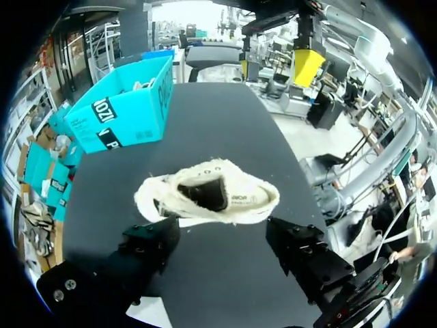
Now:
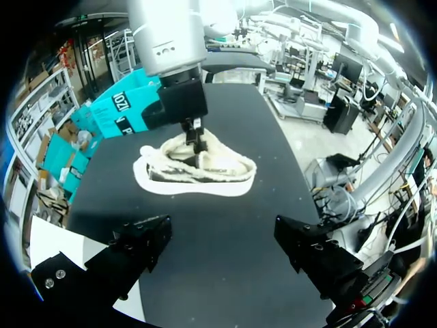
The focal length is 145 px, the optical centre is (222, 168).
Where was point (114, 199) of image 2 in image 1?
[113, 237]
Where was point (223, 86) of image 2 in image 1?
[214, 86]
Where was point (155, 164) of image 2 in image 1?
[166, 201]
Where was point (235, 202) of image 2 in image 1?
[254, 229]
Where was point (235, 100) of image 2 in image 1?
[231, 104]
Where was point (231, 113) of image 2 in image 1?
[231, 120]
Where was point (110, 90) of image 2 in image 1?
[90, 94]
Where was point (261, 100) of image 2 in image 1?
[258, 104]
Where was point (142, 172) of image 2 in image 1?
[146, 208]
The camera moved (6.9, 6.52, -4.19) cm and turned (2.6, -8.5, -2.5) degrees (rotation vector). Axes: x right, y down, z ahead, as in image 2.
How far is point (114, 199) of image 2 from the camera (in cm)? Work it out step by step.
Same point in image 1: (113, 237)
Lens distortion: too large to triangulate
Depth ~ 27.6 cm
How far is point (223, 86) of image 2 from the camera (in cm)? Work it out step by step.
Same point in image 1: (214, 86)
Lens distortion: too large to triangulate
Depth ~ 66.3 cm
